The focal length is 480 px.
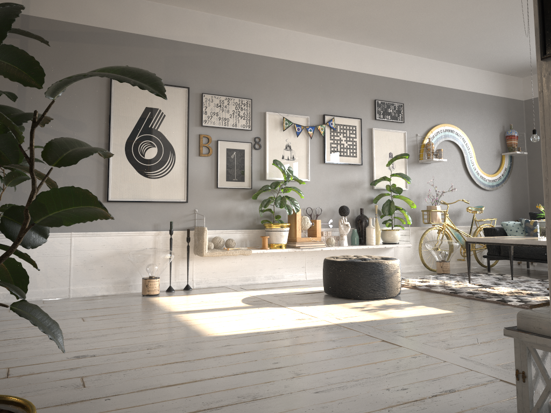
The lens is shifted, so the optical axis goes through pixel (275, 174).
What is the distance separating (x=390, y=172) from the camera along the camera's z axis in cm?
632

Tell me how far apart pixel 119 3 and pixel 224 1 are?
42.0 inches

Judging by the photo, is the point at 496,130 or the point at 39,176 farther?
the point at 496,130

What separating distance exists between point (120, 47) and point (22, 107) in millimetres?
1106

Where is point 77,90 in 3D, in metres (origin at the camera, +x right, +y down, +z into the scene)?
(-1.91, -0.81, 4.60)

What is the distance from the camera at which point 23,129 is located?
388cm

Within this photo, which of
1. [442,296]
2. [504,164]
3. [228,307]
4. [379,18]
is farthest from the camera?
[504,164]

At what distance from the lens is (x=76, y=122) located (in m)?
4.57

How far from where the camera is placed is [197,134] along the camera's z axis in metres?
5.13

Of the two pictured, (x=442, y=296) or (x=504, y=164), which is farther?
(x=504, y=164)

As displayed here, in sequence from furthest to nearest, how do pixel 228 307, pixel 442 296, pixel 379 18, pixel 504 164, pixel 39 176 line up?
pixel 504 164 → pixel 379 18 → pixel 442 296 → pixel 228 307 → pixel 39 176

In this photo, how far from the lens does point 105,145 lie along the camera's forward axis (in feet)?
15.3

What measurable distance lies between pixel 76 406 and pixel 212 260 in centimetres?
324

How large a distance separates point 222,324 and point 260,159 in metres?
2.50

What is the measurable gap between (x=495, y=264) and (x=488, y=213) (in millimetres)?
781

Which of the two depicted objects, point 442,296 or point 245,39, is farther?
point 245,39

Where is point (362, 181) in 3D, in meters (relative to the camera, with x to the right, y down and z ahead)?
(1.12, 0.10, 6.11)

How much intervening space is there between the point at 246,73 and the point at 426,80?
9.33ft

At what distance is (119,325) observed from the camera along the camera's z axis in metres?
3.23

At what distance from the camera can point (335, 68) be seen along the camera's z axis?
6.06m

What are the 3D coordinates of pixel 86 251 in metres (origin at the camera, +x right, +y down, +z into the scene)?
(-1.79, 0.74, 4.51)

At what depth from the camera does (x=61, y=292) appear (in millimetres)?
4369

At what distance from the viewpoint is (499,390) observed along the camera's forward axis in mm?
2002
